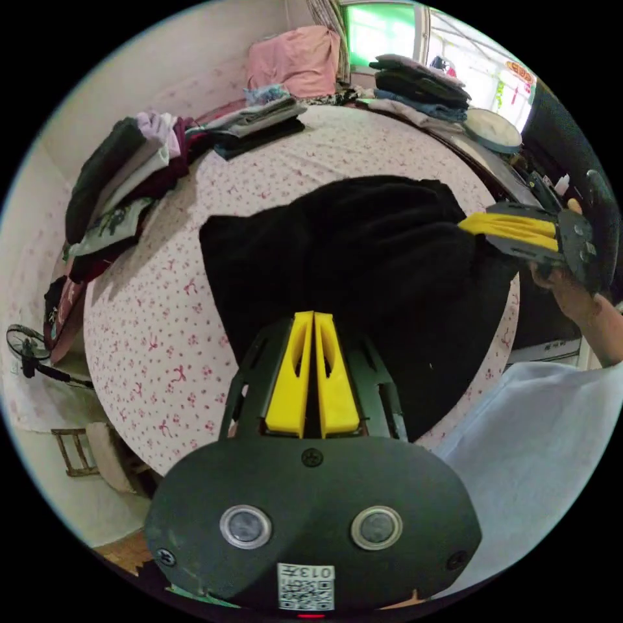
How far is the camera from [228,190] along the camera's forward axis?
355 millimetres

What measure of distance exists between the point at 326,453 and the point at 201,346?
0.276 meters

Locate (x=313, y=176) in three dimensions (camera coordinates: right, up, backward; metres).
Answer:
(-0.002, 0.319, -0.342)

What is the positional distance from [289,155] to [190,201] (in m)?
0.295

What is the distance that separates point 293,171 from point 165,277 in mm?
375

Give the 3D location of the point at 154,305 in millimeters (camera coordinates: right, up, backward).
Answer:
(-321, 24, -284)

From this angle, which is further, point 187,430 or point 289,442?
point 187,430

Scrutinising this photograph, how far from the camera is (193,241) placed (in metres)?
0.317

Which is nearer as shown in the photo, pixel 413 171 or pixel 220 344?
pixel 220 344

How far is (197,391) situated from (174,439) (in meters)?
0.113

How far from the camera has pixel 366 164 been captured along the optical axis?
0.348 metres

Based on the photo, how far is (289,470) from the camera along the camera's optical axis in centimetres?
4.3

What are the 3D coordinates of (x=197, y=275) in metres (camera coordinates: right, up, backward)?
(-0.215, 0.077, -0.291)

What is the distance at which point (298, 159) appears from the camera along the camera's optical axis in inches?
14.50

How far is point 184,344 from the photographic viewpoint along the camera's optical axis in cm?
25.7

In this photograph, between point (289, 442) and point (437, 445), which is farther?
point (437, 445)

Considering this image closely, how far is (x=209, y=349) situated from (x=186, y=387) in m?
0.077

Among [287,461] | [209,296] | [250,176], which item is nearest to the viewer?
[287,461]

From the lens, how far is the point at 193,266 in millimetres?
298

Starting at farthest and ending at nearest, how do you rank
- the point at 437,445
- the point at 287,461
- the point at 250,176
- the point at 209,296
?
the point at 250,176, the point at 209,296, the point at 437,445, the point at 287,461

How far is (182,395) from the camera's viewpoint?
0.771 ft

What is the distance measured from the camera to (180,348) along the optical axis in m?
0.256

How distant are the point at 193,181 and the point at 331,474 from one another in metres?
0.702
